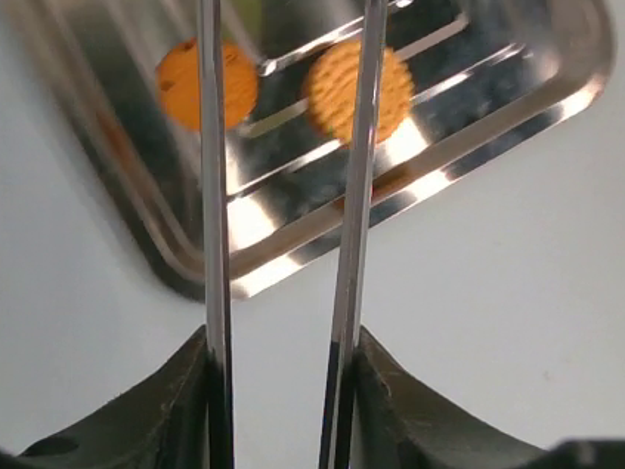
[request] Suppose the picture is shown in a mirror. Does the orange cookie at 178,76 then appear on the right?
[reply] yes
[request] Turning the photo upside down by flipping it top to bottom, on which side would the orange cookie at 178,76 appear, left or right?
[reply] left
